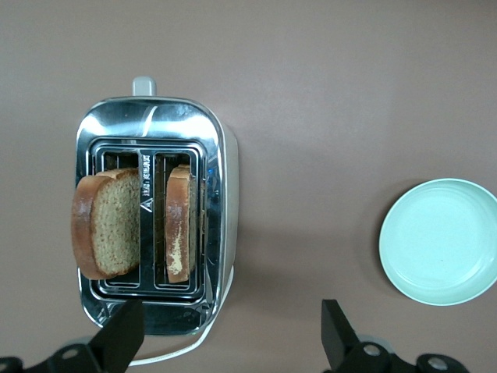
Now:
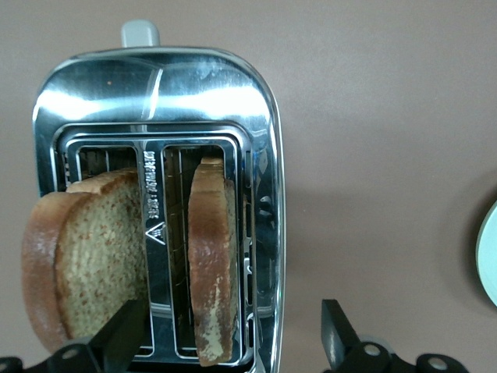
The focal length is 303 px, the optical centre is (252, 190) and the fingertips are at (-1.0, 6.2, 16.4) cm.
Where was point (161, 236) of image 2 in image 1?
[150, 207]
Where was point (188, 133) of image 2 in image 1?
[170, 145]
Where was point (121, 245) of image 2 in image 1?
[124, 213]
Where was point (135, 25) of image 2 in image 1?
[141, 80]
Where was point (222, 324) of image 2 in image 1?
[182, 248]
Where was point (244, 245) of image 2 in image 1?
[200, 215]
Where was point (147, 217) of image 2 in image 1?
[141, 195]
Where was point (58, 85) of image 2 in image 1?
[95, 115]
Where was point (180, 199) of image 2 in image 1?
[163, 187]
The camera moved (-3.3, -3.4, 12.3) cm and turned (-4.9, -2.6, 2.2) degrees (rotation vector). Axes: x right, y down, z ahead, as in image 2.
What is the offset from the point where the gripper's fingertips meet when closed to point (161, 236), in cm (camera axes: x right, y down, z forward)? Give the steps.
In image 1: (150, 207)
Lens distortion: small
Without the rotation = (150, 207) rotated by (4.9, 2.6, -2.2) degrees = (165, 185)
Disparity in y = 185 − 236 = -51 px
Pixels from centre = 185 − 190 = -5 px
Depth = (focal length × move down − pixels from centre × move ahead) / disparity = (303 × (-3.4) − (-5) × 12.3) / (-51) = (-1030.2 − (-61.5)) / (-51) = -968.7 / (-51) = 19.0 cm
Right of the camera = (x − centre x) × depth / focal length = (161 − 252) × 19.0 / 303 = -5.7 cm
Down from the camera = (y − centre y) × depth / focal length = (236 − 190) × 19.0 / 303 = 2.9 cm
Offset = (right, down, depth) − fingertips = (-5.7, 2.9, 19.0) − (-1.0, 6.2, 16.4) = (-4.7, -3.3, 2.6) cm
If I closed now, would that point be between the fingertips? no
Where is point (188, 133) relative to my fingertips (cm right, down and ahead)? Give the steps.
In image 1: (170, 145)
Lens distortion: small
Without the rotation = (170, 145) rotated by (4.9, 2.6, -2.2) degrees = (181, 122)
Disparity in y = 122 − 133 = -11 px
Pixels from centre = 122 − 190 = -68 px
Depth = (focal length × move down − pixels from centre × move ahead) / disparity = (303 × (-3.4) − (-68) × 12.3) / (-11) = (-1030.2 − (-836.4)) / (-11) = -193.8 / (-11) = 17.6 cm
Right of the camera = (x − centre x) × depth / focal length = (188 − 252) × 17.6 / 303 = -3.7 cm
Down from the camera = (y − centre y) × depth / focal length = (133 − 190) × 17.6 / 303 = -3.3 cm
Offset = (right, down, depth) − fingertips = (-3.7, -3.3, 17.6) − (-1.0, 6.2, 16.4) = (-2.7, -9.5, 1.2) cm
If I closed now, would that point be between the fingertips? no
